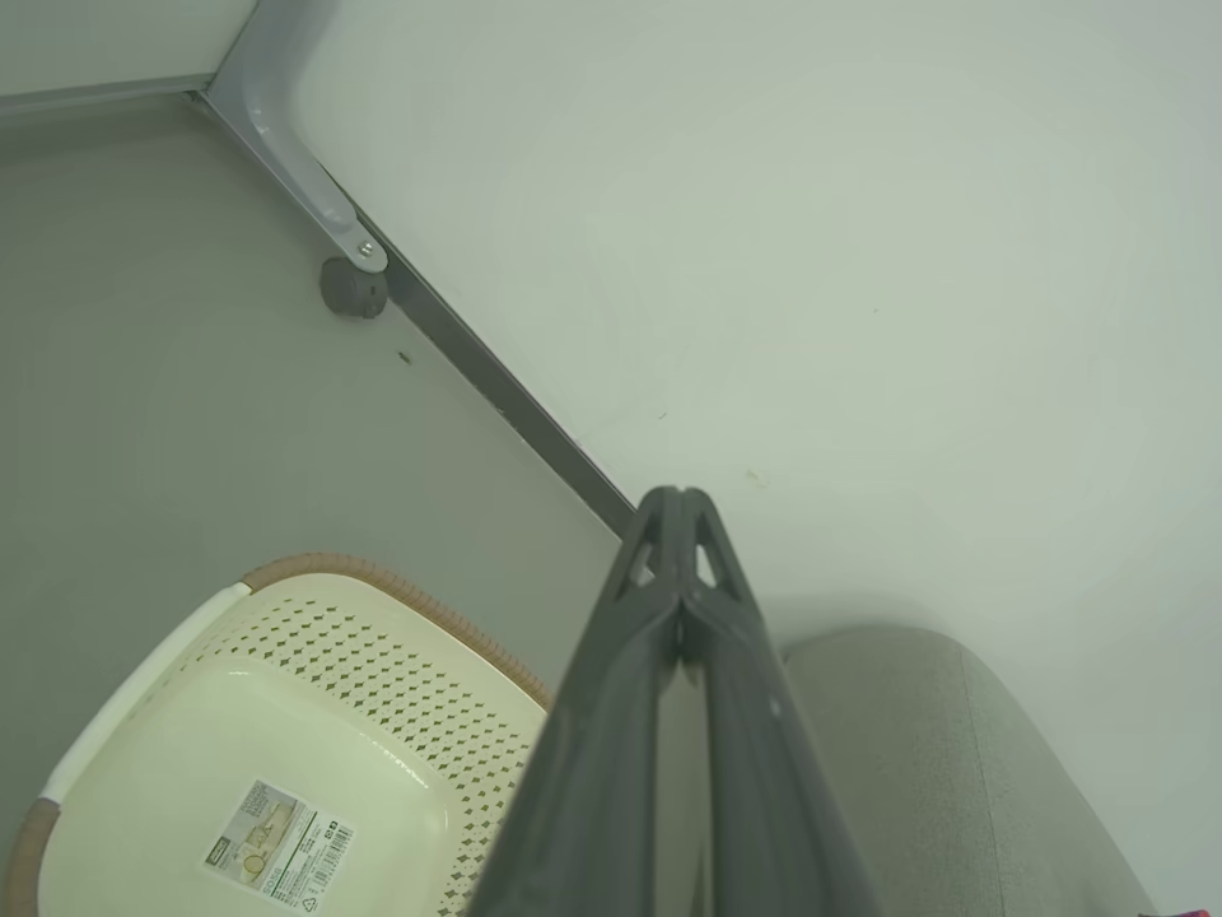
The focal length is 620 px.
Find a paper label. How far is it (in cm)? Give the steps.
Location: (280, 848)
Opposite edges: (229, 821), (334, 874)
Size in the image = √((334 - 229)² + (874 - 821)²) = 118 px
True size ≈ 8.1 cm
Distance from the camera = focal length × true size / size in the image = 620 × 8.1 / 118 = 42.6 cm
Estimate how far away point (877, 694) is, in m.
0.708
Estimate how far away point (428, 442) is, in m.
0.673
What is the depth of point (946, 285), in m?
0.570
